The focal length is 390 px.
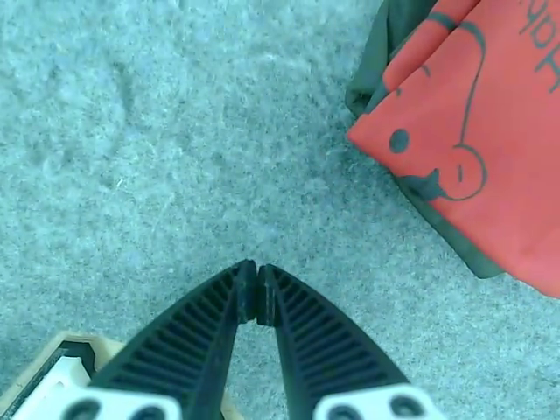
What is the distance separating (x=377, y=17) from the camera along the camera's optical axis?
19.5cm

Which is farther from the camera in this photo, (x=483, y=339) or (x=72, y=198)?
(x=483, y=339)

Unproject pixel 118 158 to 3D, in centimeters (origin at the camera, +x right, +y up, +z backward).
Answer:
(-8.2, 2.5, -19.1)

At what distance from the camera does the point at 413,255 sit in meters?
0.227

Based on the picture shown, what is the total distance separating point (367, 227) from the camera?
21.9 cm

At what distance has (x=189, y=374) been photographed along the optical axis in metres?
0.086

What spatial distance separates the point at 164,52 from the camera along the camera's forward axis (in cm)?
18.5

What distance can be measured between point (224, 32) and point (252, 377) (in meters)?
0.184

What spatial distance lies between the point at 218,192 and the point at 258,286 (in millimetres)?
84

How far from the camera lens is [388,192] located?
217 mm

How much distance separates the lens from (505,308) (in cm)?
24.6

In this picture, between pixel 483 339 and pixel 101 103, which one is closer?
pixel 101 103

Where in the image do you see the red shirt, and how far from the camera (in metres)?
(498, 106), 0.180 metres

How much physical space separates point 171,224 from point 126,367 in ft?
0.396

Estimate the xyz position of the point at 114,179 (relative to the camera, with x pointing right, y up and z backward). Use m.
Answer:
(-0.085, 0.015, -0.193)

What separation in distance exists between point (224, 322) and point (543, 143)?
0.171 meters

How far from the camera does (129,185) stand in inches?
7.64

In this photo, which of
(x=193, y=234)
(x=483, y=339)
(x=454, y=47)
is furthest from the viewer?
(x=483, y=339)
